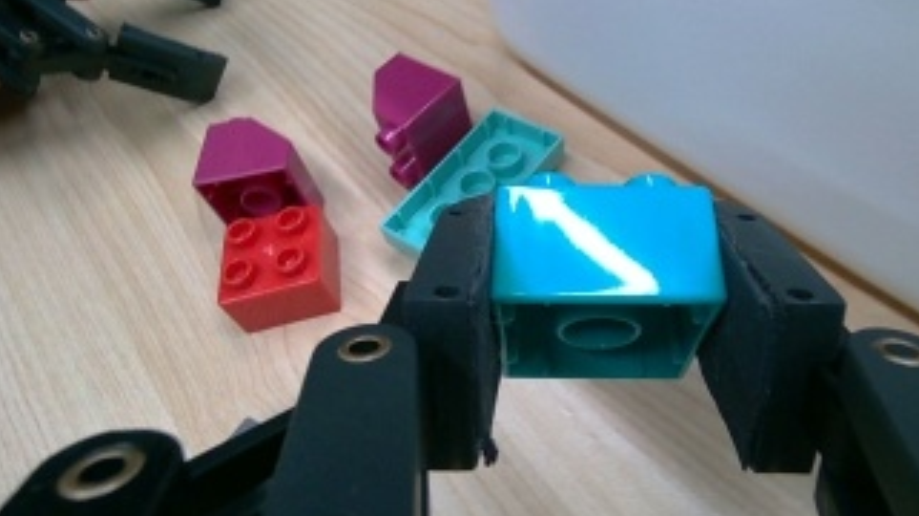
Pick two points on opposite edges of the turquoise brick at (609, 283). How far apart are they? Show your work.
True span ≈ 3.3 cm
Edge pixels: (609, 184), (609, 376)
Apparent span = 376 - 184 = 192 px
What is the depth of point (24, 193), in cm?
25.3
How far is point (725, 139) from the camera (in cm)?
18.4
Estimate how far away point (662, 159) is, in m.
0.23
